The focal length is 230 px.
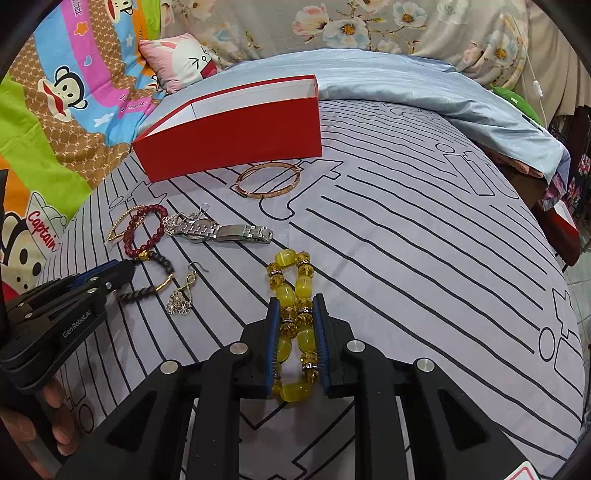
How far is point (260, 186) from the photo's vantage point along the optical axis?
0.205m

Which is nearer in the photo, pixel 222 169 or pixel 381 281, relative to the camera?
pixel 381 281

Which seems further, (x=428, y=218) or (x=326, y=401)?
(x=428, y=218)

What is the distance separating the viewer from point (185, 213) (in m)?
0.198

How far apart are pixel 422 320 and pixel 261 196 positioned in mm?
157

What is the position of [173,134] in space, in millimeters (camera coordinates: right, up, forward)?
(-134, 124, 200)

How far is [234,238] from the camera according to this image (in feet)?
0.537

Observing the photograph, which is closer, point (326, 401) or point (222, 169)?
point (326, 401)

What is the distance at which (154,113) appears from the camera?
1.534 feet

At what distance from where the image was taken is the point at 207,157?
8.96 inches

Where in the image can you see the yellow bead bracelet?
(294,325)

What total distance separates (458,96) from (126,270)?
0.632 meters

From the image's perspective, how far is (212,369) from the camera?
0.062 meters

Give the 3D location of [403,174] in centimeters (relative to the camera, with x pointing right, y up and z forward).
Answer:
(10.1, 7.0, 19.1)

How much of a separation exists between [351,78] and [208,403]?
21.45 inches

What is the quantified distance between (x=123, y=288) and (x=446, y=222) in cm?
26.6

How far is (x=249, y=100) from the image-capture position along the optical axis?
0.323 meters

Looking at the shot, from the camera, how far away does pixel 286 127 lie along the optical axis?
19.9 centimetres
